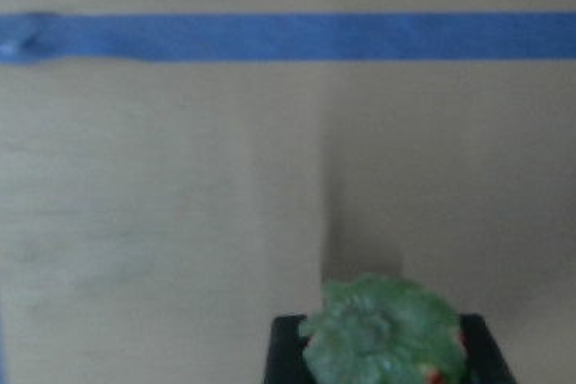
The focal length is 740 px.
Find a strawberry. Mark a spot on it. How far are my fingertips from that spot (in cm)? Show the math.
Where the fingertips would meet: at (378, 363), depth ≈ 16.0 cm
Strawberry: at (385, 352), depth ≈ 12.8 cm
Ahead = object depth - fingertip depth = 12.8 - 16.0 = -3.2 cm
Right of the fingertips ≈ -0.1 cm
Down from the fingertips ≈ -1.4 cm
Total distance = √(ahead² + right² + down²) = √((-3.2)² + (-0.1)² + (-1.4)²) = 3.5 cm
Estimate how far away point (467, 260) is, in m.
0.17
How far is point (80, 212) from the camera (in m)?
0.16
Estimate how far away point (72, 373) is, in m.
0.17
